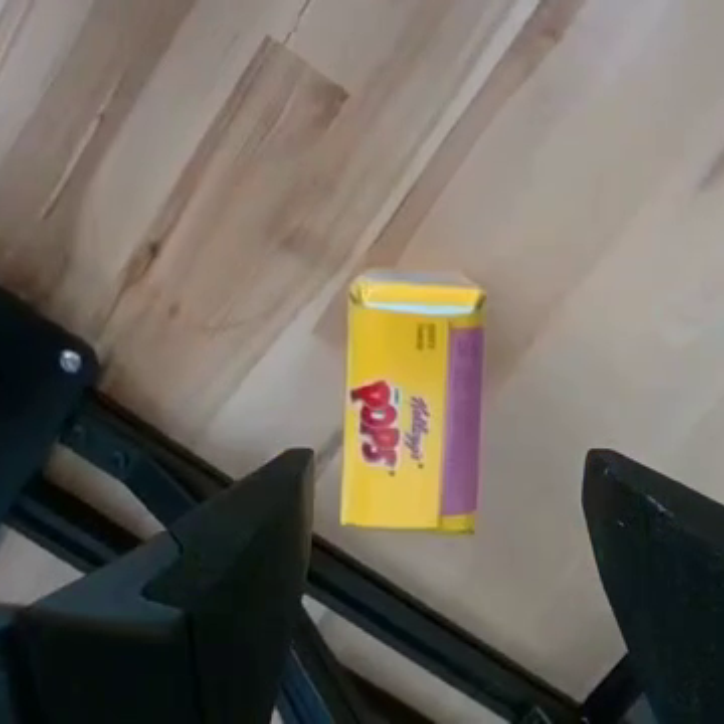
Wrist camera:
Could you tell me how long the yellow cereal box is in the real world? Answer: Best guess, 2.8 inches.
How far is the yellow cereal box from where the picture was taken? Answer: 7.1 inches or so.
From this photo, how wide is the yellow cereal box? Answer: Just about 1.5 inches.
